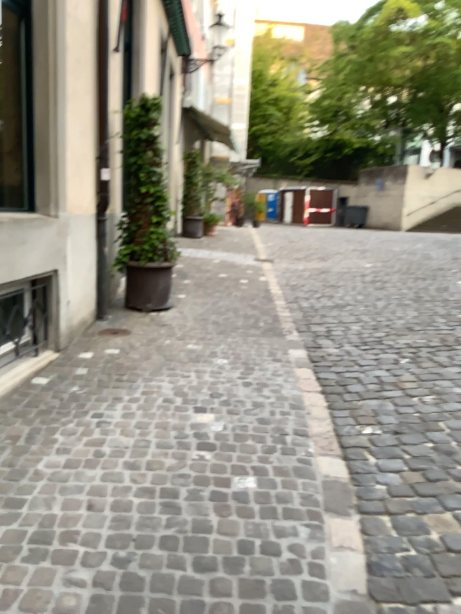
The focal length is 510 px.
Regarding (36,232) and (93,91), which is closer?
(36,232)

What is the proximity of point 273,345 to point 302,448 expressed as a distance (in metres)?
1.74

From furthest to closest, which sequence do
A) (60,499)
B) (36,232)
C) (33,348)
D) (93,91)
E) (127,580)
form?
(93,91)
(33,348)
(36,232)
(60,499)
(127,580)

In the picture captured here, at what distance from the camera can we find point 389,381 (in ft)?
12.2

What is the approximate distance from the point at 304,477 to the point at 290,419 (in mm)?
610

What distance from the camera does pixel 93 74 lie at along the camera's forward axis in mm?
4332

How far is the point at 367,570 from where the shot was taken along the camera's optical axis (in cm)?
192

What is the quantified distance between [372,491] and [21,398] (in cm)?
211

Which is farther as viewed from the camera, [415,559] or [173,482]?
[173,482]

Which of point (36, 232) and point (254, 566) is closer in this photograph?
point (254, 566)

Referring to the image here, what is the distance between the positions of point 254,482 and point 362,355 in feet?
7.14

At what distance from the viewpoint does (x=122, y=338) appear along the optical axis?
170 inches

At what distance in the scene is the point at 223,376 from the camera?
11.9ft

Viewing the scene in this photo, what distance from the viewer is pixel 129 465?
8.14ft

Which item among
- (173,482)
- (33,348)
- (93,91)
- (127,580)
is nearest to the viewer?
(127,580)

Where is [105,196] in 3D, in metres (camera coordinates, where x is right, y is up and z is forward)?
(-1.19, 1.03, 4.78)

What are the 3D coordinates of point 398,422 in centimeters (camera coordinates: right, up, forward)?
(102, -72, 310)

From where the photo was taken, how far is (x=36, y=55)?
139 inches

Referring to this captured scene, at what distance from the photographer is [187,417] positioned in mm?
2994

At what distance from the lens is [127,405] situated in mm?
3100

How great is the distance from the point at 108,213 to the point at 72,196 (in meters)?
0.97

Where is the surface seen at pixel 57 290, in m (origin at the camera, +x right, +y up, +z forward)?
(-1.32, 0.11, 3.85)

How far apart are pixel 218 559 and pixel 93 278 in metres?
3.04
